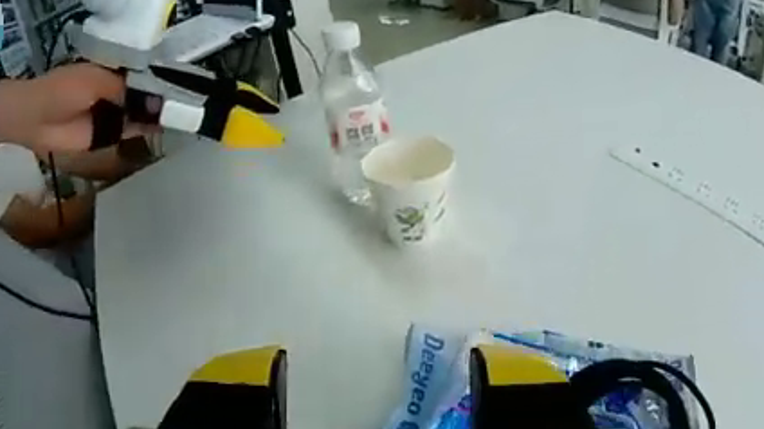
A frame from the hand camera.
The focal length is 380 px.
Suppose you tipped the photo onto its side so its top edge faced right. Which of the cup or the bottle at [355, 114] would sit nearer the right edge?
A. the bottle
B. the cup
=> A
Suppose the bottle at [355, 114] gets carried past the power strip to its far side. Would it go right or left across the image?
A. left
B. right
=> B
If this photo were placed immediately to the right of another photo, would the power strip be closer to the join than to this photo's outer edge?
A. yes
B. no
=> B
